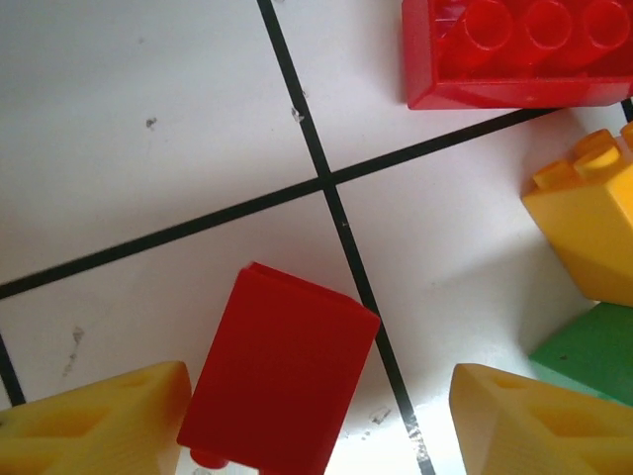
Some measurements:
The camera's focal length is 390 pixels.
Need depth of the small red lego seen at <277, 372> from the camera.
(1) 4 centimetres
(2) 1 centimetre
(3) 2 centimetres
(4) 8 centimetres
4
How far away does the long red lego seen at <514, 49> sit from the point where this was shot?
(1) 10 centimetres
(2) 6 centimetres
(3) 4 centimetres
(4) 2 centimetres
1
If you measured from the camera, would the spot at pixel <192, 285> or the spot at pixel <278, 286> be closer?
(1) the spot at pixel <278, 286>
(2) the spot at pixel <192, 285>
1
Checking: how far is the spot at pixel <459, 142> from my camera right now?
(1) 6 centimetres
(2) 12 centimetres
2
I'd like the distance from the camera to the spot at pixel <588, 433>.
(1) 4 centimetres
(2) 7 centimetres
(3) 1 centimetre
(4) 2 centimetres
2
how far away is the spot at pixel <381, 301> from the camera in this shot
(1) 11 centimetres
(2) 6 centimetres
1
Could you estimate how far the spot at pixel <602, 198> is from the camera?
(1) 9 centimetres
(2) 4 centimetres
(3) 2 centimetres
(4) 6 centimetres
1
